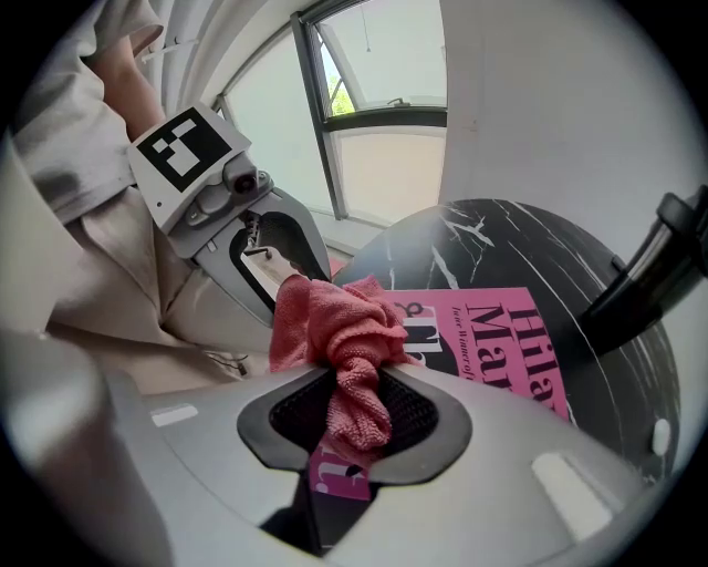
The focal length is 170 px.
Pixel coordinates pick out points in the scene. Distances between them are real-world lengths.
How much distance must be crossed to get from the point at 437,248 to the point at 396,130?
0.995 meters

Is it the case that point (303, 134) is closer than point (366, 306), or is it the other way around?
point (366, 306)

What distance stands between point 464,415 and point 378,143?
1264mm

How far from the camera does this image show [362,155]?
103.3cm

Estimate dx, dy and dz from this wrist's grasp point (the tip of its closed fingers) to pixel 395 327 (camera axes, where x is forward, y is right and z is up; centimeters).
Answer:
(0.1, 3.3, 2.2)

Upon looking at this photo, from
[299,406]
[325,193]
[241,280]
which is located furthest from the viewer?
[325,193]

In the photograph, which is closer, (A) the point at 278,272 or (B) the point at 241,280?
(B) the point at 241,280

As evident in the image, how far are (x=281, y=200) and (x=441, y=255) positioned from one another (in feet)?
0.702

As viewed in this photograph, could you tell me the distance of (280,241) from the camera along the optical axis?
186 millimetres

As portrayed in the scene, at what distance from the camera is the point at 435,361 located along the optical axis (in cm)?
11.1

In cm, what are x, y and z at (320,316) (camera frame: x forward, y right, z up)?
(10.1, -2.2, -2.2)

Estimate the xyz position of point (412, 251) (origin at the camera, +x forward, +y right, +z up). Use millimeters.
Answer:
(235, 82, 42)

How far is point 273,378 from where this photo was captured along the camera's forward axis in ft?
0.225

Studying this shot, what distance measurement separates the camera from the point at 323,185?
4.732 feet

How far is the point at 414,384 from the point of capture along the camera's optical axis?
0.066 m

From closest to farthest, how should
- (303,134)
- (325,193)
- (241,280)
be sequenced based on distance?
1. (241,280)
2. (303,134)
3. (325,193)

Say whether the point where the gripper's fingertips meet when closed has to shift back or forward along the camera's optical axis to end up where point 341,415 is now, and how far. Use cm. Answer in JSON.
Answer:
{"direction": "back", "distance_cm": 3.2}

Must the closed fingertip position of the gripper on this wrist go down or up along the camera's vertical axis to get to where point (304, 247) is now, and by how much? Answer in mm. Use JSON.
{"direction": "up", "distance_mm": 87}

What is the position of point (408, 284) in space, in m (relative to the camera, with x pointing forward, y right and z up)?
(0.198, 0.065, -0.004)

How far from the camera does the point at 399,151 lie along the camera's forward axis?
2.813ft

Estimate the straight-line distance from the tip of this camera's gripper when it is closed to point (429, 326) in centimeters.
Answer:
7.4

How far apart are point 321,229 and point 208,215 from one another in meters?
1.495

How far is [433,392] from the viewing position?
5.8 cm

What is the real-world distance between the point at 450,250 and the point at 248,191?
25.7cm

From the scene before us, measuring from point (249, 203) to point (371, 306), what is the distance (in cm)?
13.9

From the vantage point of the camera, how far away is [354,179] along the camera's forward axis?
1234 millimetres

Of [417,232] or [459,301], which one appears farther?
[417,232]
